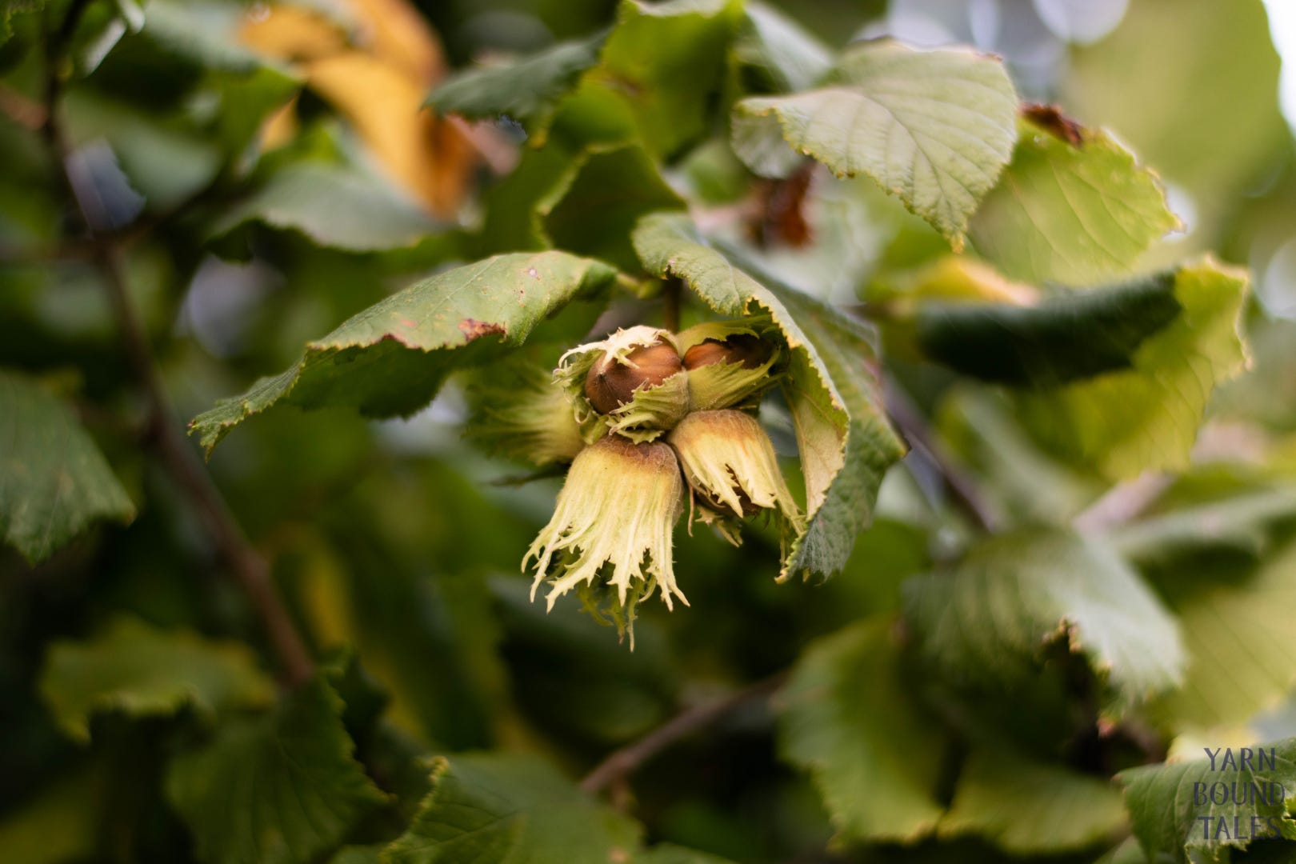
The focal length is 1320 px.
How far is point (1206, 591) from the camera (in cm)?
30.2
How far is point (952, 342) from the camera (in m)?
0.286
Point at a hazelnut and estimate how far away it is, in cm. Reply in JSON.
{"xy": [629, 374], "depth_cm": 20.4}
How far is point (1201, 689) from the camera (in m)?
0.283
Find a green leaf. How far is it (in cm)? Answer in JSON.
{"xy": [420, 337], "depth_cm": 19.6}
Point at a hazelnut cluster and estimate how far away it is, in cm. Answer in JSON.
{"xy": [660, 459], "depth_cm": 20.7}
